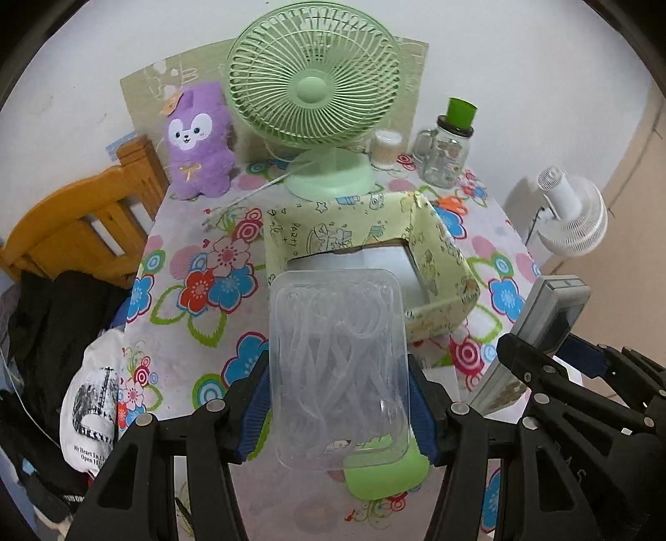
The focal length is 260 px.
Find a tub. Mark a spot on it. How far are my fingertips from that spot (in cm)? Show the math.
Where the fingertips would meet: pixel (335, 357), depth ≈ 13.1 cm
Tub: pixel (337, 358), depth ≈ 10.1 cm
Ahead = object depth - fingertip depth = 10.1 - 13.1 = -3.0 cm
Right of the fingertips ≈ 0.1 cm
Down from the fingertips ≈ -0.7 cm
Total distance = √(ahead² + right² + down²) = √((-3.0)² + 0.1² + (-0.7)²) = 3.1 cm
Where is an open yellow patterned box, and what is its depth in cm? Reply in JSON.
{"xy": [441, 257], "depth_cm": 27.3}
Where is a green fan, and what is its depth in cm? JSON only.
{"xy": [312, 91], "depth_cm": 21.3}
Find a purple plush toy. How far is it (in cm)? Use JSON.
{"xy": [199, 141], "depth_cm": 33.2}
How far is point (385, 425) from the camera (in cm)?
9.4
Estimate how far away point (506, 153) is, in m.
0.53
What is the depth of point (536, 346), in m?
0.11
